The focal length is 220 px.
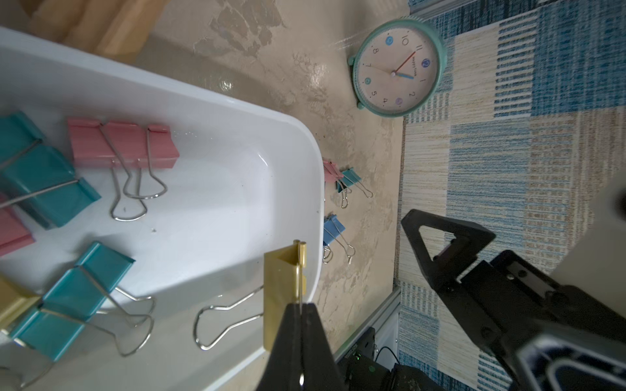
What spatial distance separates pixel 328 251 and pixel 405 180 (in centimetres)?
39.8

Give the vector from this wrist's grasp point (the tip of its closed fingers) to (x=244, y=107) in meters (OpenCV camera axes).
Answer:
(-0.039, -0.103, 0.052)

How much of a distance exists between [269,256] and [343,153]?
0.28m

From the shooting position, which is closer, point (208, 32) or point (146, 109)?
point (146, 109)

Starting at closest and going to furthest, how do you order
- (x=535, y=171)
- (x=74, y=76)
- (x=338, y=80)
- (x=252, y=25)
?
(x=74, y=76) < (x=252, y=25) < (x=338, y=80) < (x=535, y=171)

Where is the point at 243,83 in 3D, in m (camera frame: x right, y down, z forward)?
(-0.060, -0.100, 0.221)

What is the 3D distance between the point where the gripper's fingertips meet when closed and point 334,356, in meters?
0.38

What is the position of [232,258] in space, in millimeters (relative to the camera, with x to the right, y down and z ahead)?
(-68, 62, 211)

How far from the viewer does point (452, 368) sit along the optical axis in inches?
22.65

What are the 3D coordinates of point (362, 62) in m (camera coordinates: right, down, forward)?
(0.097, -0.194, 0.356)

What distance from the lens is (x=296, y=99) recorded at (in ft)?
0.91

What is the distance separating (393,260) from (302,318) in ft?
1.85

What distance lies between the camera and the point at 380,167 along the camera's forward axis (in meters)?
0.47

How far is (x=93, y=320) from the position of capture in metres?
0.14

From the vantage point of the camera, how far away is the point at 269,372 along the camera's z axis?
61 millimetres

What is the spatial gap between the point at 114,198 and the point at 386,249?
517 mm

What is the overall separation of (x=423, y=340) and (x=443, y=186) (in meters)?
0.41

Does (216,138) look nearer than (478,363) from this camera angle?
Yes

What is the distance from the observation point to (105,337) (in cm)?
14.8

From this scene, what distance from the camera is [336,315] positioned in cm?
38.4

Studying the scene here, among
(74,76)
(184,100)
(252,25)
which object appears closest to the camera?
(74,76)

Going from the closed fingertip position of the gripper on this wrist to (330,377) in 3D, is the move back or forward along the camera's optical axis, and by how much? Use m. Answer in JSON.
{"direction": "back", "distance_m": 0.037}

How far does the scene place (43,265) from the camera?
128 mm

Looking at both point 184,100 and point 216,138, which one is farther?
point 216,138

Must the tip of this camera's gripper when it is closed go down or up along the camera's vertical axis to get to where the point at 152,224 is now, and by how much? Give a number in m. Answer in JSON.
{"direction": "up", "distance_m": 0.026}

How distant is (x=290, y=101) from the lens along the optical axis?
0.27 metres

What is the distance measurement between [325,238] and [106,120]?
0.27 meters
